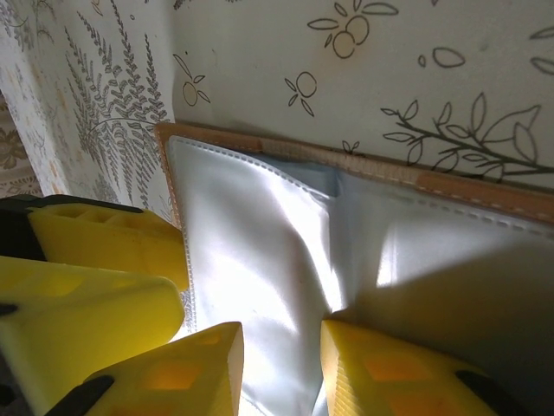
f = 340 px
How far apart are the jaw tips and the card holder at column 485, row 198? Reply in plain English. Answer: 6.2cm.
